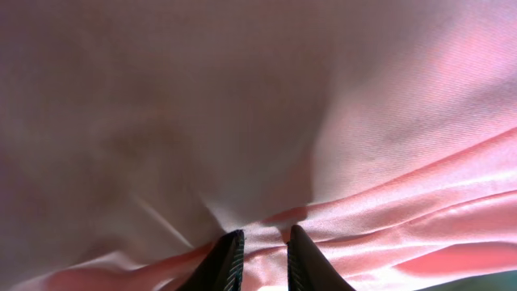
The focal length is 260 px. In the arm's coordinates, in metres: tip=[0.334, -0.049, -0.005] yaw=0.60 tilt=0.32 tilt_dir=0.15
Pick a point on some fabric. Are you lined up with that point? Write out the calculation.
Fabric: at (208, 117)
Where the gripper would land: (251, 217)
Error right in the image ≈ -0.013 m
Error up in the image ≈ 0.046 m
Image right, in the arm's axes = (cos(yaw), sin(yaw)) = (cos(0.60), sin(0.60)) = (0.825, 0.565)
Image up, in the arm's axes = (-sin(yaw), cos(yaw)) = (-0.565, 0.825)
Move = error right × image right + error up × image up = -0.013 × (0.825, 0.565) + 0.046 × (-0.565, 0.825) = (-0.037, 0.031) m
New position = tip + move = (0.334, -0.049) + (-0.037, 0.031) = (0.297, -0.018) m
Distance to move = √((-0.037)² + 0.031²) = 0.048 m
Lined up (within 0.02 m)? 0.048 ≥ 0.02, so no
